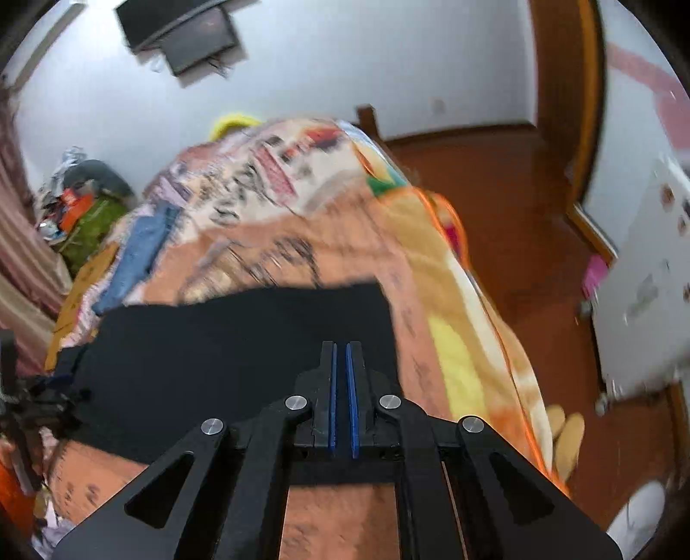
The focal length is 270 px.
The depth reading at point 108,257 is 28 inches.
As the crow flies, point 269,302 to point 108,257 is 35 inches.
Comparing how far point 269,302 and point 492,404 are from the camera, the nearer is point 492,404.
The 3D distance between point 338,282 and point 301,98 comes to 56 inches.
